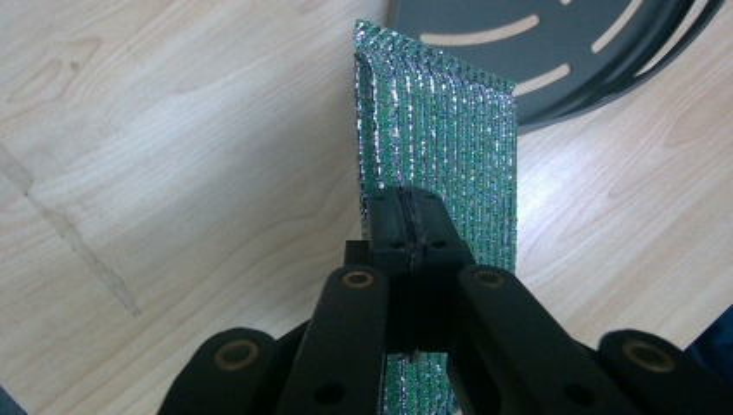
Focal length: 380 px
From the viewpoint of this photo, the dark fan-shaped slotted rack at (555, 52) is 258mm away.
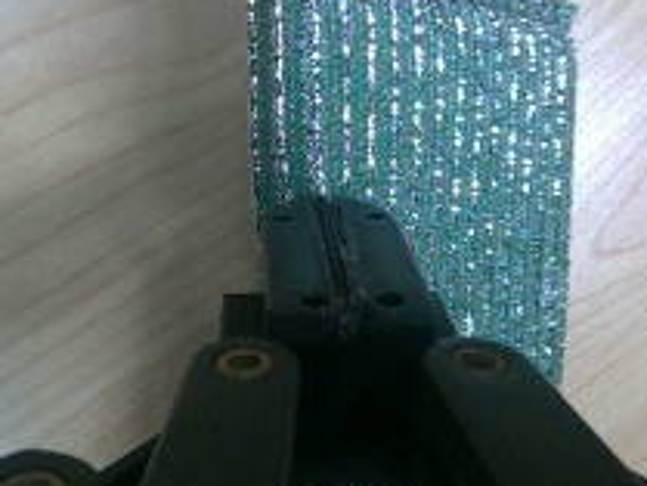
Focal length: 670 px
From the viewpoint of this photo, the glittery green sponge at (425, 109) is 145mm away.
